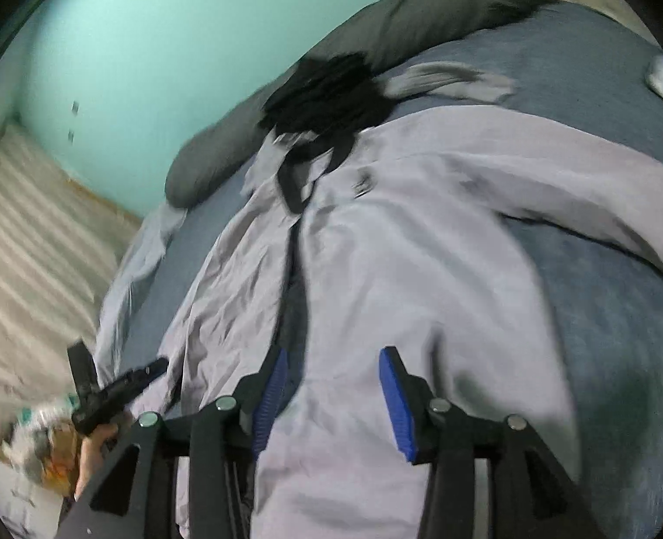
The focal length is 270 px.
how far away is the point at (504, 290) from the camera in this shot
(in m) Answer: 0.138 metres.
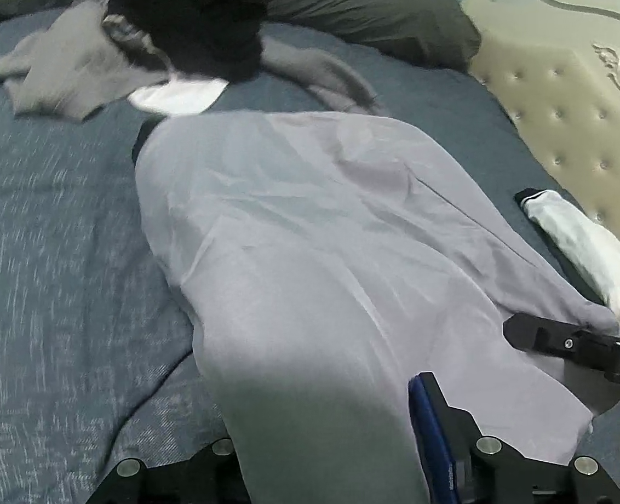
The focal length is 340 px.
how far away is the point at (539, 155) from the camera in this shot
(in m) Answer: 0.741 metres.
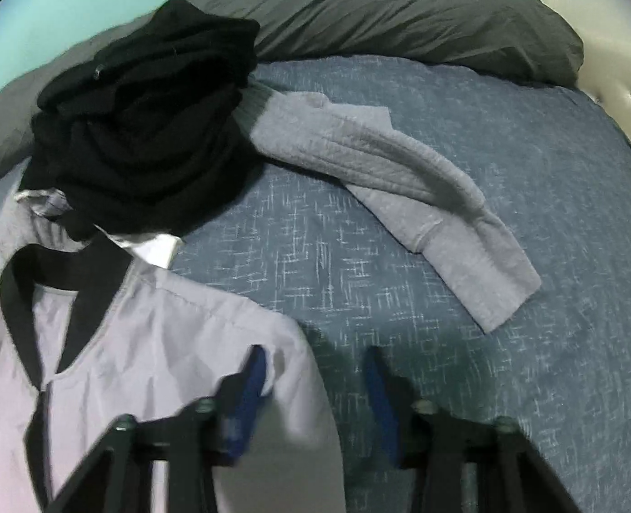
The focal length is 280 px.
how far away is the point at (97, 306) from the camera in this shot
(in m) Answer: 0.137 metres.
